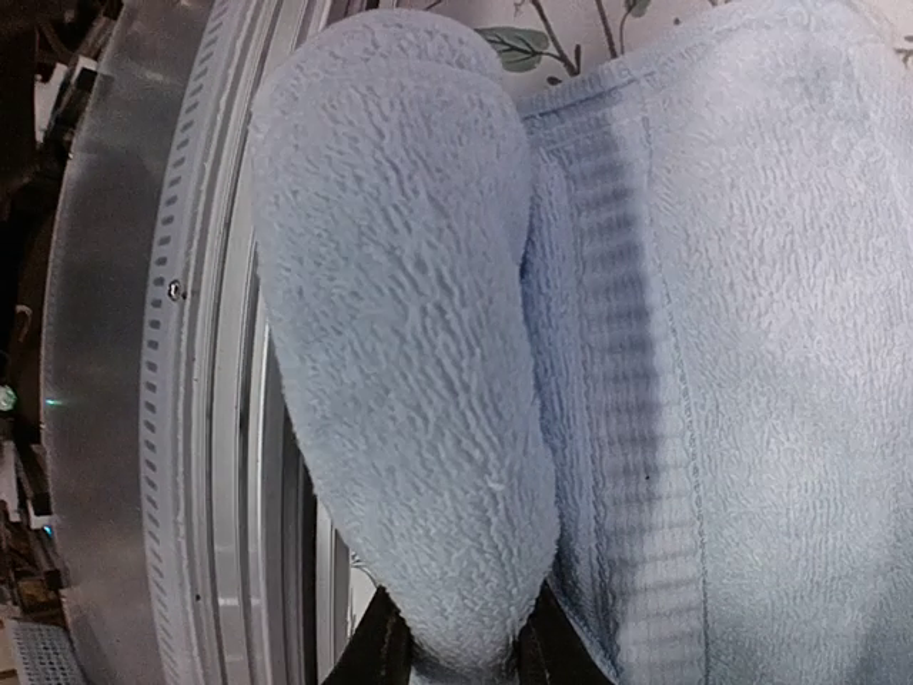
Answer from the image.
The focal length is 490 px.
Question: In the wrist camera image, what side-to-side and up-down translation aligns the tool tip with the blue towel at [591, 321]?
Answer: right by 2.4 centimeters, up by 5.1 centimeters

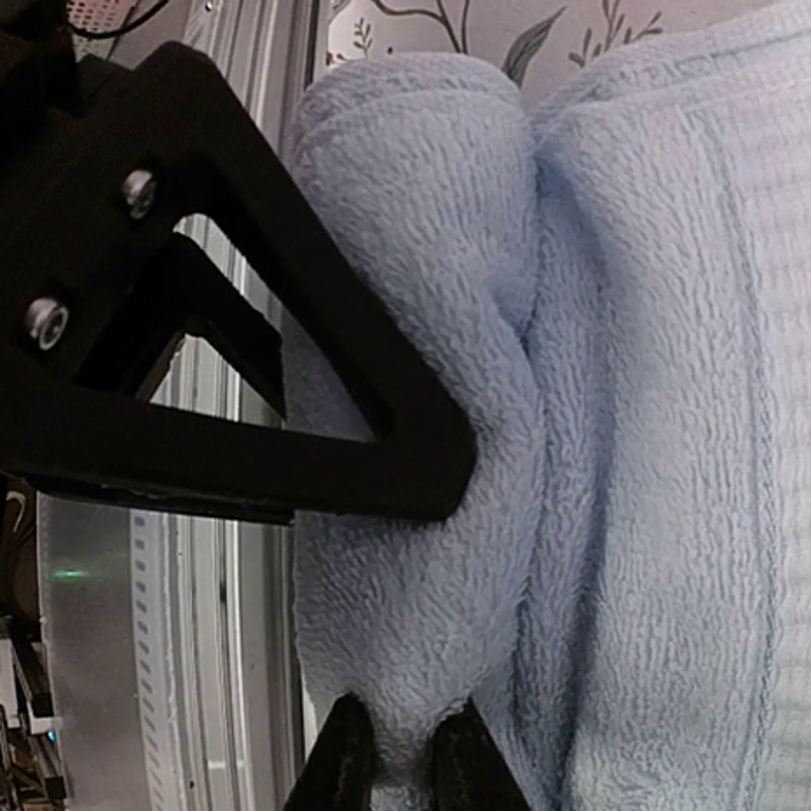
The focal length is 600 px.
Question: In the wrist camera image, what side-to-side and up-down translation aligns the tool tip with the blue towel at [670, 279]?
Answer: right by 4.1 centimeters, up by 7.0 centimeters

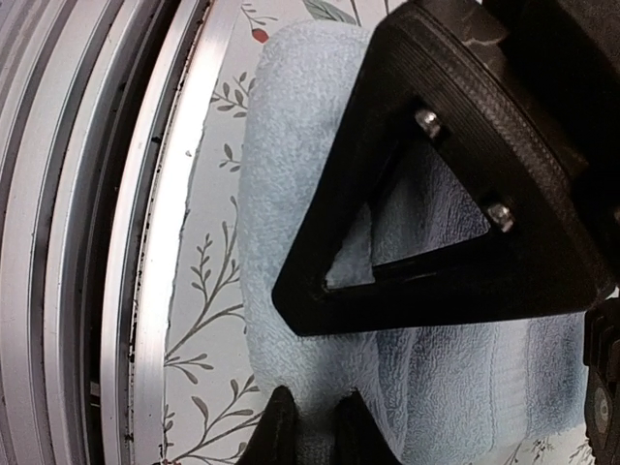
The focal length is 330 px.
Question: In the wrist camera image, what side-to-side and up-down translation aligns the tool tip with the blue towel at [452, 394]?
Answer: right by 6.1 centimeters, down by 3.1 centimeters

